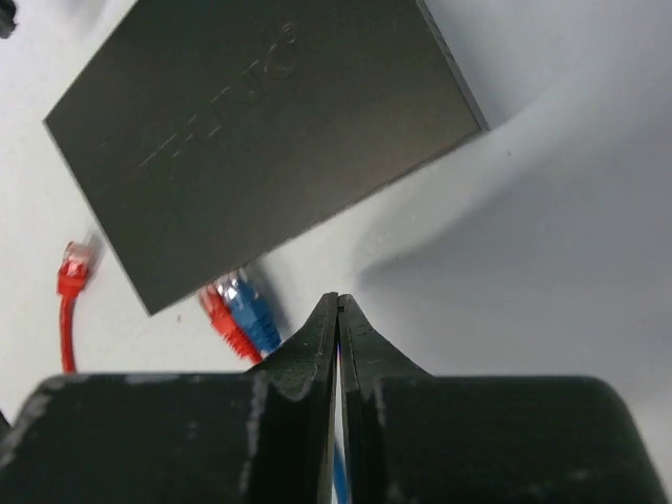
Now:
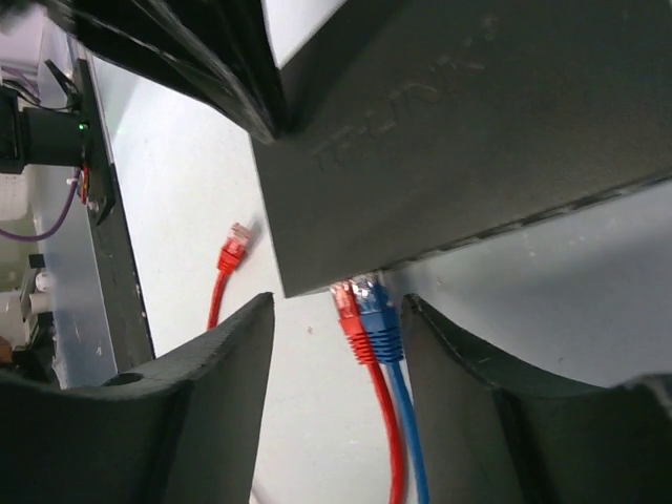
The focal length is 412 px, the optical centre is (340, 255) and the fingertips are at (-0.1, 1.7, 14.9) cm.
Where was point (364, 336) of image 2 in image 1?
[240, 331]
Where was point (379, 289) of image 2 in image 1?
[243, 284]
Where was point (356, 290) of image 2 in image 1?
[221, 291]
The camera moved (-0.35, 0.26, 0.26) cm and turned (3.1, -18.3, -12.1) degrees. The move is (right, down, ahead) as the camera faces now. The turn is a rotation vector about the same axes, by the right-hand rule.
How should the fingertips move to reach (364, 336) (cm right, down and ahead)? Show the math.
Same point in image 1: (240, 331)
Lens distortion: small
With the camera's turn undone = (240, 331) rotated by (-3.1, 18.3, 12.1) degrees = (357, 343)
Disparity in x = 357 − 364 = -7 px, too small to triangulate
Estimated depth ≈ 17.0 cm
Right of the camera = (x − centre x) × depth ÷ focal length = (364 − 340) × 17.0 ÷ 412 = 1.0 cm
Down from the camera = (y − centre y) × depth ÷ focal length = (336 − 255) × 17.0 ÷ 412 = 3.3 cm
From the fingertips = (right, down, depth) − fingertips = (1.0, 3.3, 17.0) − (-0.1, 1.7, 14.9) = (1.1, 1.6, 2.1) cm
Between the fingers? no
